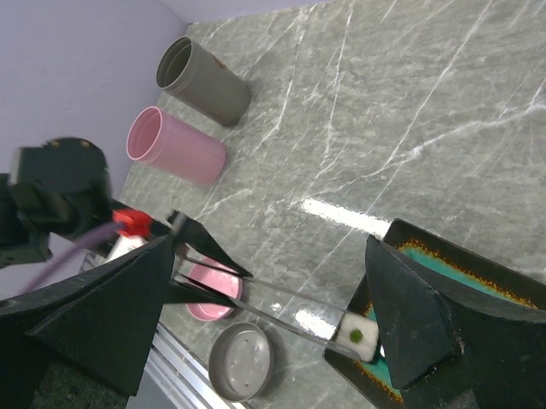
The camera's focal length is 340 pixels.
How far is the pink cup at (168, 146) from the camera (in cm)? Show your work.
Real size ≈ 18.9 cm
Edges: (131, 126), (220, 174)
Size in the image = √((220 - 131)² + (174 - 126)²) = 101 px
Depth = focal length · real size / size in the image = 340 · 18.9 / 101 = 63.6 cm
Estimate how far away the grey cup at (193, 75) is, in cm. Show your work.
Real size ≈ 18.5 cm
Edges: (164, 55), (244, 111)
Size in the image = √((244 - 164)² + (111 - 55)²) = 98 px
Depth = focal length · real size / size in the image = 340 · 18.5 / 98 = 64.2 cm
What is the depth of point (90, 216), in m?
0.293
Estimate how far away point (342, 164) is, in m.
0.522
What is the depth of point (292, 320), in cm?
50.0
